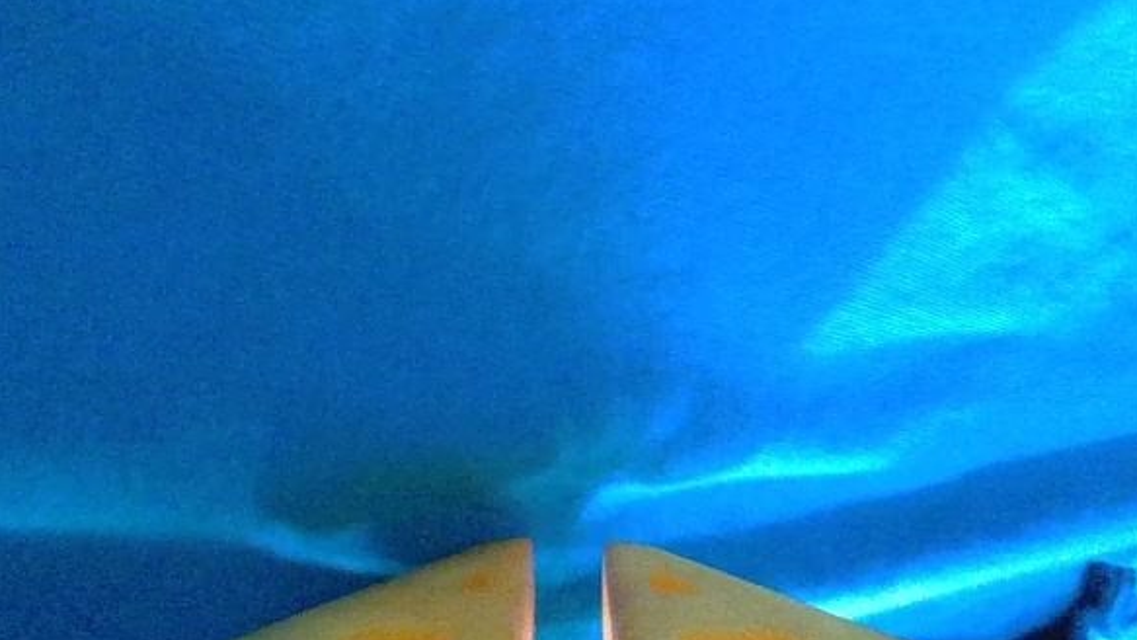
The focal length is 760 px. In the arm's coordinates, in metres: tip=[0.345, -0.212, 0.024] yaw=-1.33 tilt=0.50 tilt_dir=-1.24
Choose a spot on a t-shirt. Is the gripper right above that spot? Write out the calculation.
T-shirt: pixel (517, 129)
Going straight down, the gripper lands at: (545, 553)
Gap right in the image ≈ -0.003 m
Gap up in the image ≈ 0.055 m
Image right, in the arm's axes = (cos(yaw), sin(yaw)) = (cos(-1.33), sin(-1.33)) = (0.238, -0.971)
Image up, in the arm's axes = (-sin(yaw), cos(yaw)) = (0.971, 0.238)
Move = gap right · image right + gap up · image up = -0.003 · (0.238, -0.971) + 0.055 · (0.971, 0.238) = (0.053, 0.016) m
New position = tip + move = (0.345, -0.212) + (0.053, 0.016) = (0.398, -0.196) m
Distance to move = √(0.053² + 0.016²) = 0.055 m
Lined up (within 0.02 m)? 0.055 ≥ 0.02, so no
